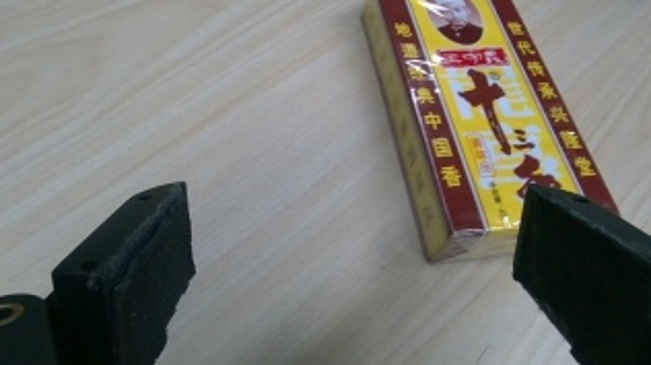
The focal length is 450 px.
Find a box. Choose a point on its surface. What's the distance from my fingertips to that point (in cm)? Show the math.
Where the fingertips would meet: pixel (353, 211), depth ≈ 11.4 cm
Box: pixel (489, 141), depth ≈ 15.4 cm
Ahead = object depth - fingertip depth = 15.4 - 11.4 = 4.0 cm
Right of the fingertips ≈ 5.0 cm
Down from the fingertips ≈ -2.1 cm
Straight-line distance = √(ahead² + right² + down²) = √(4.0² + 5.0² + (-2.1)²) = 6.7 cm
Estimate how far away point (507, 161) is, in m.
0.15
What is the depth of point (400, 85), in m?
0.17
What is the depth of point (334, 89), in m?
0.18
